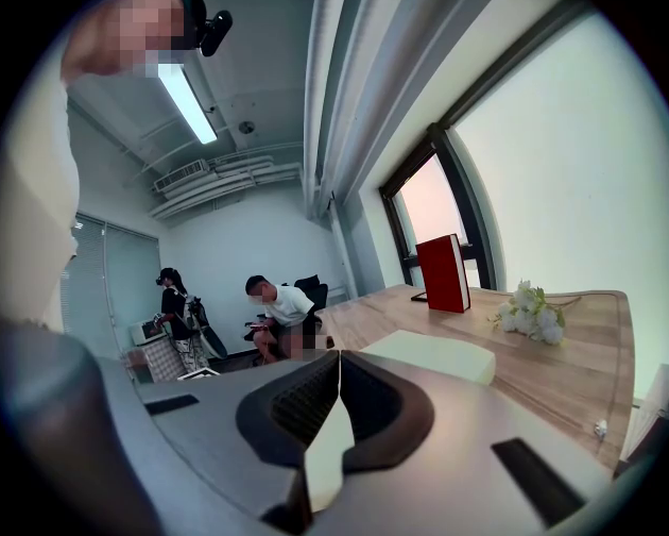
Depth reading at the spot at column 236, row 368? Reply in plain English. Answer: The spot at column 236, row 368 sits about 2.02 meters away.
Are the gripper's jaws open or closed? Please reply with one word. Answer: Closed
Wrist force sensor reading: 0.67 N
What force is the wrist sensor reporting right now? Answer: The wrist force sensor reads 0.67 N.
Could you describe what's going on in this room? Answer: A gripper is in the foreground beside a wooden table that holds an upright book-like object, some flowers and a pale block-shaped item. Two people are in the background, one sitting and one standing, and part of another person is visible at the left edge. The room has pale walls, pipes along the ceiling and windows on the right.
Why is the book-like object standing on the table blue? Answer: It isn't blue; it's red.
